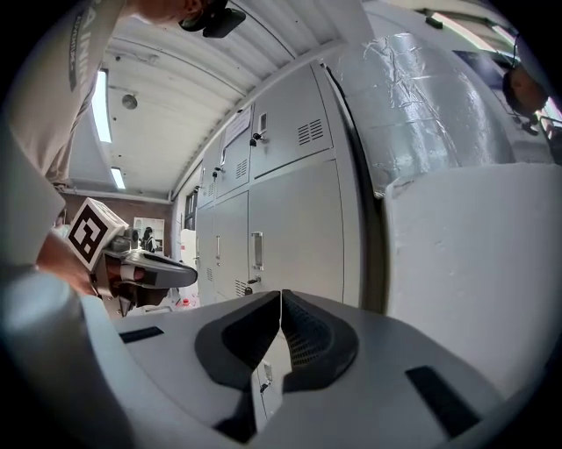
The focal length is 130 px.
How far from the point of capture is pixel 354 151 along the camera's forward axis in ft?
0.839

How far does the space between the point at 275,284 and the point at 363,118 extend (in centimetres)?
51.3

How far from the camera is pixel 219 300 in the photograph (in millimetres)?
547

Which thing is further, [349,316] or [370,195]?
[370,195]

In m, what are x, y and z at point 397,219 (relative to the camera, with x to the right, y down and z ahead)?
(0.154, -0.007, 0.145)

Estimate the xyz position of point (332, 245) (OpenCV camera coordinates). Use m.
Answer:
(0.101, 0.041, 0.255)

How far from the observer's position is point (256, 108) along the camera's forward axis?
46.2 centimetres

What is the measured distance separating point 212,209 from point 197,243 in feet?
1.001

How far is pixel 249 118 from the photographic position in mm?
483

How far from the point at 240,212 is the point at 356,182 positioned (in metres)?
0.375

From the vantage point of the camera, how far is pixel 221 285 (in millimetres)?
529

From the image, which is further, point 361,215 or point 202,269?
point 202,269

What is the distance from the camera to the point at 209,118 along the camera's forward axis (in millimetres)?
1480

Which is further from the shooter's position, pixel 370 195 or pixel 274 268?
pixel 274 268

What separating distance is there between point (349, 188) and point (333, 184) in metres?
0.034

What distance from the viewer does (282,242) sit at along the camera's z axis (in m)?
0.334

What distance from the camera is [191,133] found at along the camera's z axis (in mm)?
1676

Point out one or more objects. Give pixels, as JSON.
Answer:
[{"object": "big white block", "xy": [474, 263]}]
